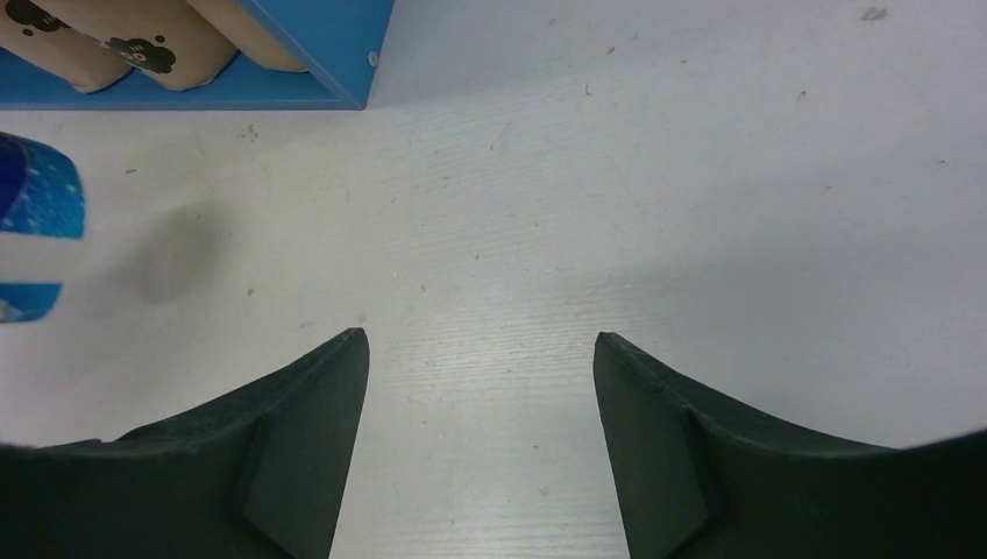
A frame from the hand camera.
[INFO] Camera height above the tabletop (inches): 10.4
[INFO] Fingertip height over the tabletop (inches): 4.9
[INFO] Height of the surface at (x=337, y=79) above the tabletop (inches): 1.3
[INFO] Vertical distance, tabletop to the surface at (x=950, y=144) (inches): 0.0
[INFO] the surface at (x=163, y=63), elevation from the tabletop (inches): 1.8
